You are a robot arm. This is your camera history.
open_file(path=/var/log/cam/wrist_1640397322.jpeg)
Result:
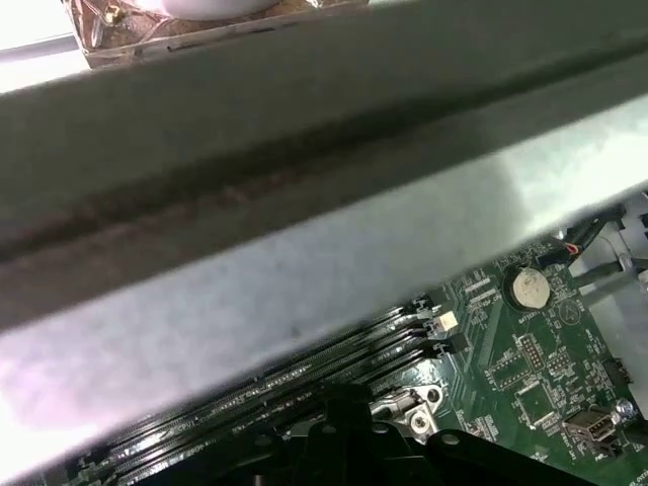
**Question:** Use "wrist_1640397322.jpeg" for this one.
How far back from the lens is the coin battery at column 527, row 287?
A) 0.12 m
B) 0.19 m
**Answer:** B)

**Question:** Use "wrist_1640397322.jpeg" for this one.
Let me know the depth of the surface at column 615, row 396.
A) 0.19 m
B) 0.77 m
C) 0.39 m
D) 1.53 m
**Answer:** A)

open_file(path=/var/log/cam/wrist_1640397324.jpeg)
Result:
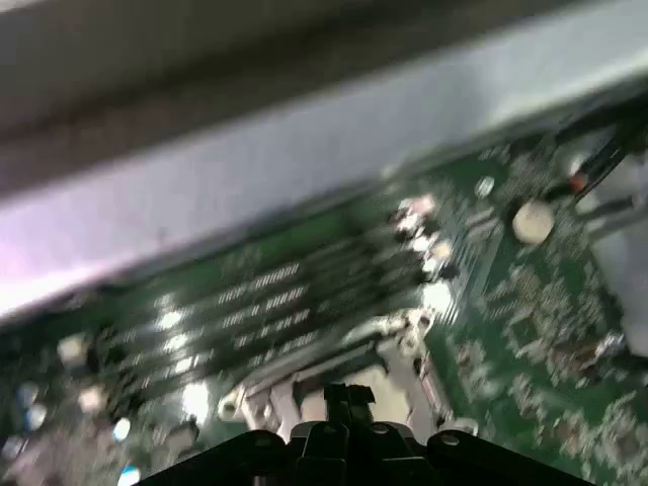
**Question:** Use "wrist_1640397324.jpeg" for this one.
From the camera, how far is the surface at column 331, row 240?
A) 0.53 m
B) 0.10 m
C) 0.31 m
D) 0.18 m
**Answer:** D)

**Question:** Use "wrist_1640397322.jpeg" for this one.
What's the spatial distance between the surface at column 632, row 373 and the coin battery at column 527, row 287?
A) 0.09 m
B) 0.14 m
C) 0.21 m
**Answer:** A)

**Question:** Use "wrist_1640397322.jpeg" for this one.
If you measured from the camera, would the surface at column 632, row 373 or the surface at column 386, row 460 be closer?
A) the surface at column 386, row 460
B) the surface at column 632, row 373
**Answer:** A)

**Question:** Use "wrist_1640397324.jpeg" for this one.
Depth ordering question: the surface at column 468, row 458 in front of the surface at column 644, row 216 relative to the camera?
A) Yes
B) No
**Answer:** A)

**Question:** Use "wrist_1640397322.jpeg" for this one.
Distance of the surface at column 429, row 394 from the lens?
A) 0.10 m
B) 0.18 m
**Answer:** B)

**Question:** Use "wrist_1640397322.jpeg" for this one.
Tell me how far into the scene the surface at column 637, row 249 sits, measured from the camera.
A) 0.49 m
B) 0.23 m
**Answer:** B)

